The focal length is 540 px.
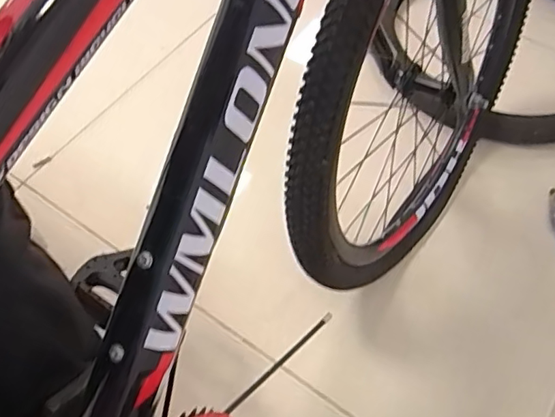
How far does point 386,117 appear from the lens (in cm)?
60.2

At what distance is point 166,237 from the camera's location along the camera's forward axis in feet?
1.10

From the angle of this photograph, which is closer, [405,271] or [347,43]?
[347,43]

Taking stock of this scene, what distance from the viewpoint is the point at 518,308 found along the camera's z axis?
75.7 centimetres

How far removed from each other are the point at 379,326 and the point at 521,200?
312mm

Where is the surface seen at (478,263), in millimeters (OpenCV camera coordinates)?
(290, 77, 792)

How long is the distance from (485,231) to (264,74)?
59.9 cm

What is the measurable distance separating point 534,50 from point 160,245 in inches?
36.72

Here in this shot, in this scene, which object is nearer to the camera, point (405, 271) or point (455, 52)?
point (455, 52)

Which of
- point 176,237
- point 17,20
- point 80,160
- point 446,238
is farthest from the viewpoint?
point 80,160

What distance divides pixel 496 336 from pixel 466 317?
0.143 ft

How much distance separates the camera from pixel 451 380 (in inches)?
28.25

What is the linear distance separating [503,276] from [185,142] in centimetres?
60.8

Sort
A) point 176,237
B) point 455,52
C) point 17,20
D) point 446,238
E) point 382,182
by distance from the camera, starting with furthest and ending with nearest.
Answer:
1. point 446,238
2. point 382,182
3. point 455,52
4. point 176,237
5. point 17,20

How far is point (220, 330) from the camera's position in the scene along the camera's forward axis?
0.74 m

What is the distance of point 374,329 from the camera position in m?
0.74

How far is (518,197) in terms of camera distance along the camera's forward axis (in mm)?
849

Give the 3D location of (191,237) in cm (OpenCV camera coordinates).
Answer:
(-5.3, 1.7, 33.3)

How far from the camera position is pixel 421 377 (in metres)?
0.72

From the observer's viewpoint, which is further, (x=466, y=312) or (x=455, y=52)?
(x=466, y=312)

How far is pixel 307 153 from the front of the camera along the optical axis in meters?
0.47

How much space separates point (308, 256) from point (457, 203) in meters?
0.38

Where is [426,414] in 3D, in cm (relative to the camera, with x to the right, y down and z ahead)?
(18.6, 25.6, 69.7)
